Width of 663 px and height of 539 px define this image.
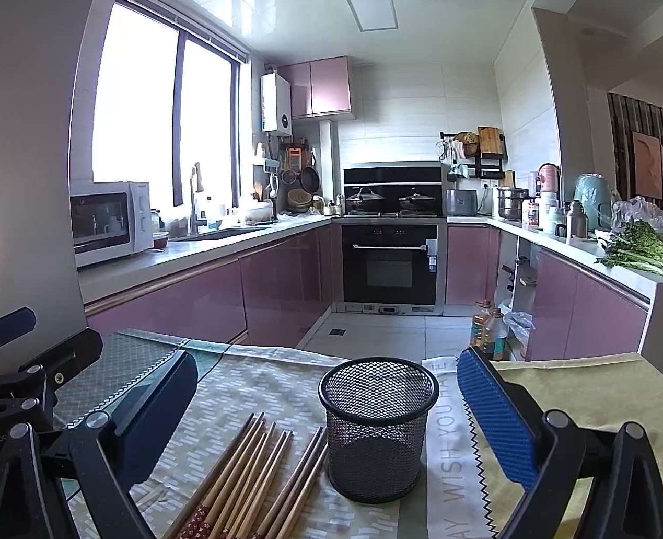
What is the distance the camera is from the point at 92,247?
0.79 metres

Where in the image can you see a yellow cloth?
[610, 398]

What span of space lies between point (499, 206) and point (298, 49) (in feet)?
6.91

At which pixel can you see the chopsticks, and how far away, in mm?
(245, 488), 229 mm

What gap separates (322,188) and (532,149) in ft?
6.34

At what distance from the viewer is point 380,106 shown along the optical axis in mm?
2764

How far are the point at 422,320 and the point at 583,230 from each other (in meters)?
1.56

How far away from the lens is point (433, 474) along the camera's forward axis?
242mm

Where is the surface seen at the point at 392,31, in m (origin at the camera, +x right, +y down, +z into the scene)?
(0.494, -1.879, 1.998)

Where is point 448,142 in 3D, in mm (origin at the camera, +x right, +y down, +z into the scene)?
(1088, -1166, 2661)

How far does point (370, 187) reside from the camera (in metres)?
2.76

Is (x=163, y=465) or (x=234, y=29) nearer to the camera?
(x=163, y=465)

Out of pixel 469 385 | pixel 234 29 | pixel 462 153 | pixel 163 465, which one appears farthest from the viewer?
pixel 462 153

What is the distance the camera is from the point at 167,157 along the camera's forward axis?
1677 millimetres

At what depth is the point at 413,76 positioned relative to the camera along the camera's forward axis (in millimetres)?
2616

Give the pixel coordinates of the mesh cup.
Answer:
[377, 429]

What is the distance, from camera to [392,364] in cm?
25.2

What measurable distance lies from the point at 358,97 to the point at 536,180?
6.152 ft

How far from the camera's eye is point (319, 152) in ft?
9.66
